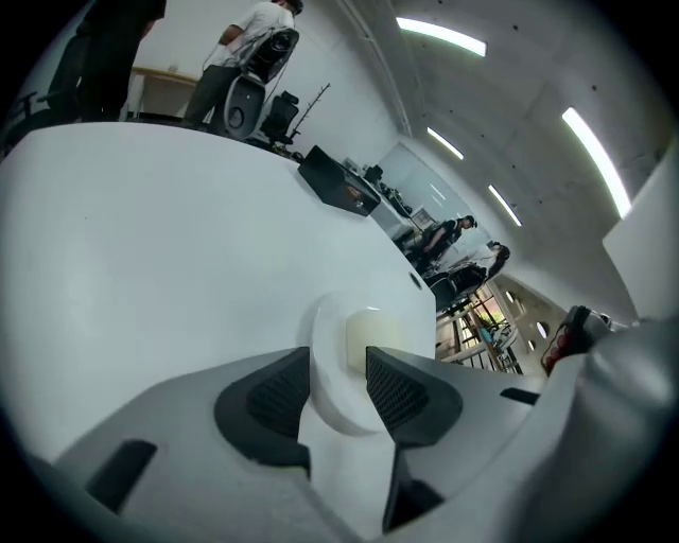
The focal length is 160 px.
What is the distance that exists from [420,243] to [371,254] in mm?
2322

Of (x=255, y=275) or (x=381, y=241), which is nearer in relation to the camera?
(x=255, y=275)

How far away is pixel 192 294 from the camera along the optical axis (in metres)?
0.08

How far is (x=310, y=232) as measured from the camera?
0.754 feet

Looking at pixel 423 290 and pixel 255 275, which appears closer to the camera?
pixel 255 275

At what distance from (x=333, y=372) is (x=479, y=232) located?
5.17 metres

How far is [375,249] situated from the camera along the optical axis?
1.250ft

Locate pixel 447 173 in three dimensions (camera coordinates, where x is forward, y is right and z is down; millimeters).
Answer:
(3536, 2950, -2678)

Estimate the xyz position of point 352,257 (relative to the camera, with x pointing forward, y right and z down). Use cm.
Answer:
(27.3, 2.2, -2.2)

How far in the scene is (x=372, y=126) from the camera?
10.845ft

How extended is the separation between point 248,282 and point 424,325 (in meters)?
0.34

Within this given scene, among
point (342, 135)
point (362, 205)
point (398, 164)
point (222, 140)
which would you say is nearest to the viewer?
point (222, 140)

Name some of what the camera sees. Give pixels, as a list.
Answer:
- food (365,330)

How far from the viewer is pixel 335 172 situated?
1.081 feet

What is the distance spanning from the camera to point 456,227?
2002 millimetres

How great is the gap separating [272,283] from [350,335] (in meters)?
0.09

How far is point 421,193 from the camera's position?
4.00 m

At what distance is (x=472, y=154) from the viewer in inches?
115.01
